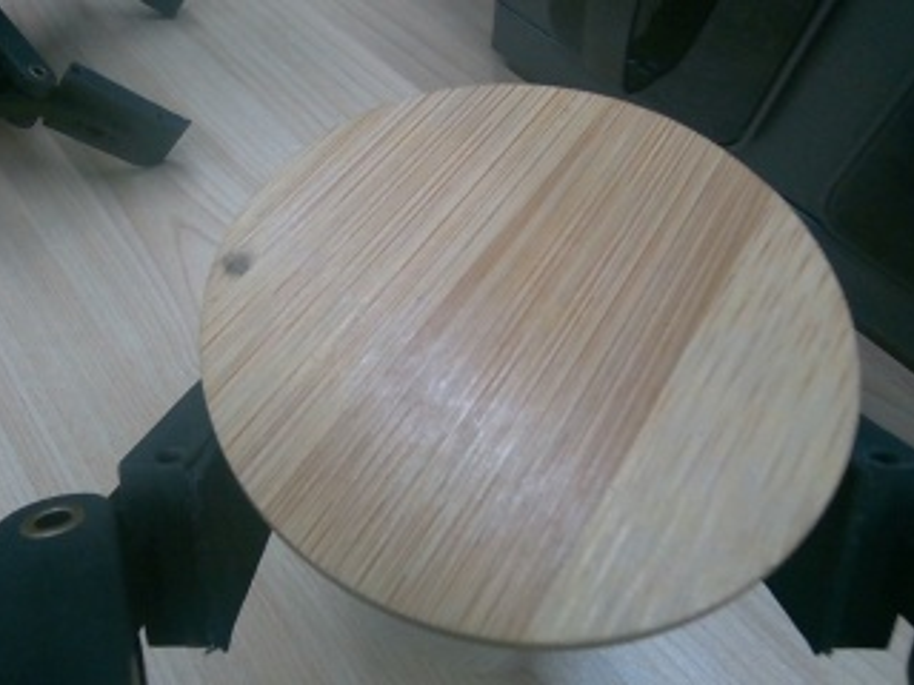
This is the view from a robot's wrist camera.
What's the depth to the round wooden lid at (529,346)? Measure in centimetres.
About 5.2 cm.
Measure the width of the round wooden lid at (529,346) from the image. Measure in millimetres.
I'd put it at 54 mm.
